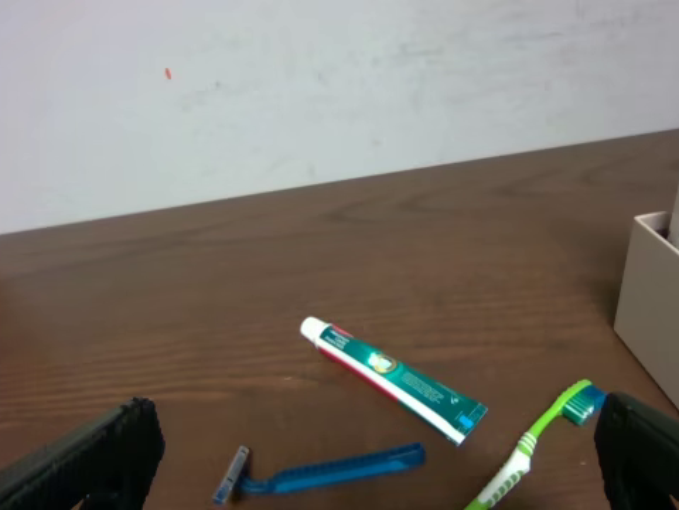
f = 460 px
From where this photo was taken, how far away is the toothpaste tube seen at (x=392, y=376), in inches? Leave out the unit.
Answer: 11.6
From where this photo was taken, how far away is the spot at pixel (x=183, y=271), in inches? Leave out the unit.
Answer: 19.5
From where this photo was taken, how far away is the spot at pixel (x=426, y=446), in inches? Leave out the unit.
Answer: 10.5
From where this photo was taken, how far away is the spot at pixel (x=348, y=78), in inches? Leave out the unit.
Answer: 21.6
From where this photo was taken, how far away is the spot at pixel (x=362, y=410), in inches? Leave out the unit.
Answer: 11.7
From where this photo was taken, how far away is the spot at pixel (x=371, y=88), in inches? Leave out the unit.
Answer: 21.8
